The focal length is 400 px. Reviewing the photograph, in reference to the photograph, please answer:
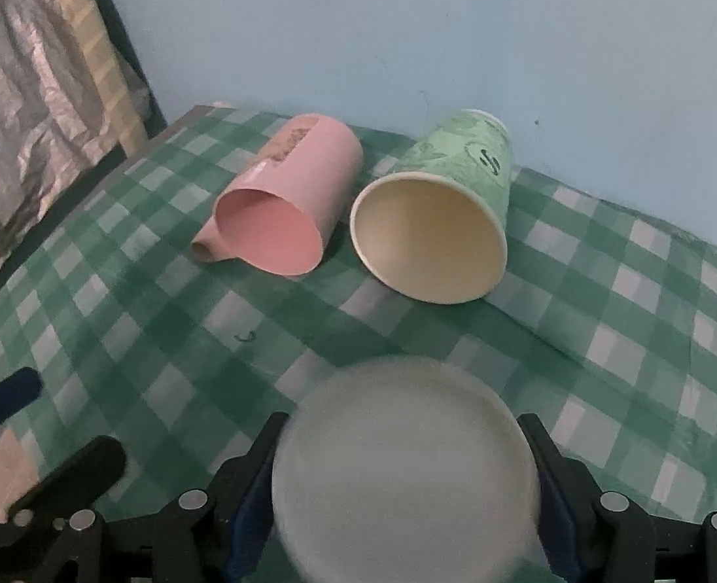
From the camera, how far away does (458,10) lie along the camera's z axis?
0.24 meters

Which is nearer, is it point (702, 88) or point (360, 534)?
point (360, 534)

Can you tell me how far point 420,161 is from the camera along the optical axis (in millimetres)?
199

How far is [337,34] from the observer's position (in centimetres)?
30.8

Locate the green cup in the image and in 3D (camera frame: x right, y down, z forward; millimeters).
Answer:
(438, 222), at (49, -43, 243)

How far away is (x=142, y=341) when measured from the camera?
248mm

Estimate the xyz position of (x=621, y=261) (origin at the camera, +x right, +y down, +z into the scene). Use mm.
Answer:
(186, -25, 244)

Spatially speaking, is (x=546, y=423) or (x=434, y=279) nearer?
(x=546, y=423)

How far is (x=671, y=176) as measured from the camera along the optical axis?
0.762ft

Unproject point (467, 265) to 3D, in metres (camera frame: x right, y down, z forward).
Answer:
(0.063, -0.016, 0.228)

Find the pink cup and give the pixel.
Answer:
(282, 203)

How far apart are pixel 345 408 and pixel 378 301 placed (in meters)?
0.15

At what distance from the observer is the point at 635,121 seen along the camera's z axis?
223 mm

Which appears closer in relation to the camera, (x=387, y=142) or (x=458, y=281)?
(x=458, y=281)

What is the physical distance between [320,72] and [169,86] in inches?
11.28

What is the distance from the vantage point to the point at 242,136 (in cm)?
38.7

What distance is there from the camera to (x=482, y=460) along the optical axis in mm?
82

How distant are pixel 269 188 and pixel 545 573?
241mm

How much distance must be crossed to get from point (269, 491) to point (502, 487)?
0.05m
